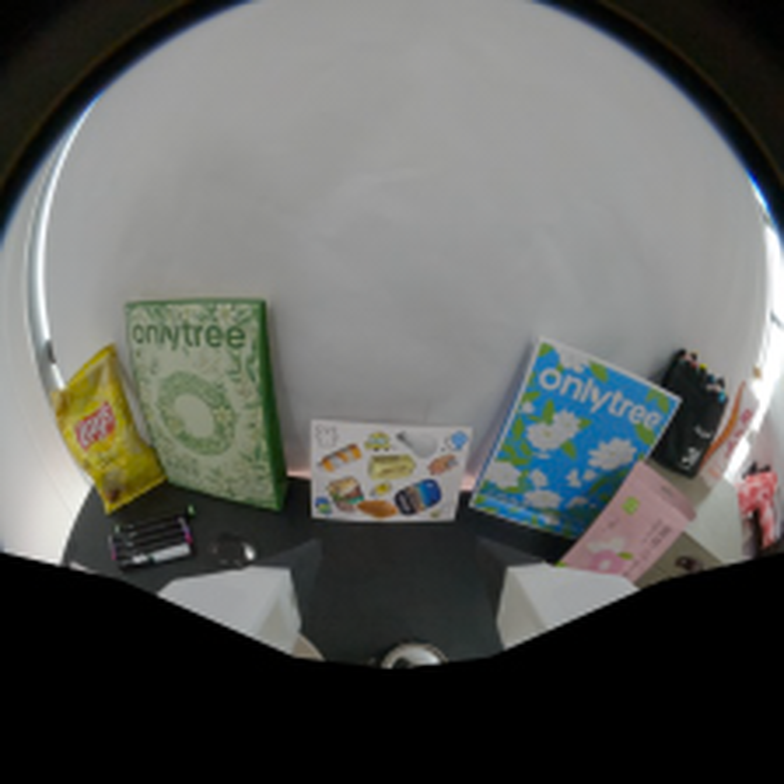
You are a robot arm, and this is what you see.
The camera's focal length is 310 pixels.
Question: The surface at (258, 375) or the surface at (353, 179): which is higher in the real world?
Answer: The surface at (353, 179).

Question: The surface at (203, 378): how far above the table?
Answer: 206 mm.

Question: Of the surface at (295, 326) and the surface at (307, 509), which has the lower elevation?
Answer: The surface at (307, 509).

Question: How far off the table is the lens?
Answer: 383 mm.

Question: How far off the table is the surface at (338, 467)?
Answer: 82 mm.

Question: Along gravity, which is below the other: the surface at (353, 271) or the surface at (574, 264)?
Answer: The surface at (353, 271).

